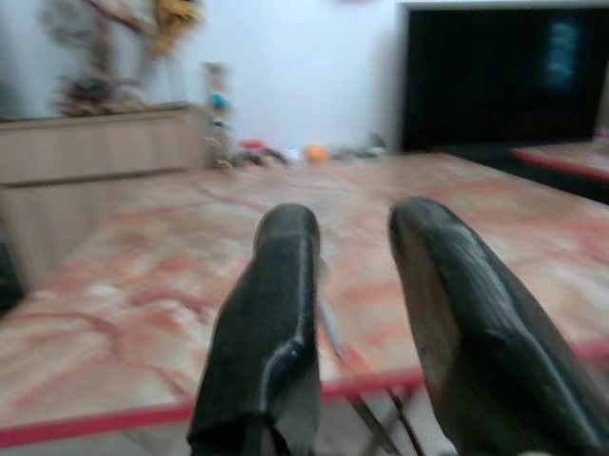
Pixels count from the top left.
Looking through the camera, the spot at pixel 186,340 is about 34.6 cm away.
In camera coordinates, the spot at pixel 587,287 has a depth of 42.5 cm.
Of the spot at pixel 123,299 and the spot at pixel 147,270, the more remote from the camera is the spot at pixel 147,270.
